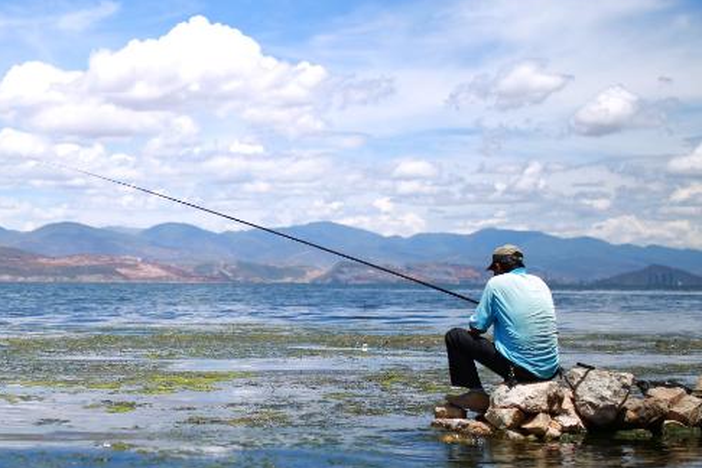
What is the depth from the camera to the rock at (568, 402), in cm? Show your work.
Opposite edges: (566, 388), (568, 413)
Real span parallel to the image plane ≈ 37.9 cm
Span in pixels = √((568 − 566)² + (413 − 388)²) = 25 px
Focal length ≈ 990 px
Depth = focal length × real span ÷ span in pixels = 990 × 37.9 ÷ 25 = 1500.8 cm
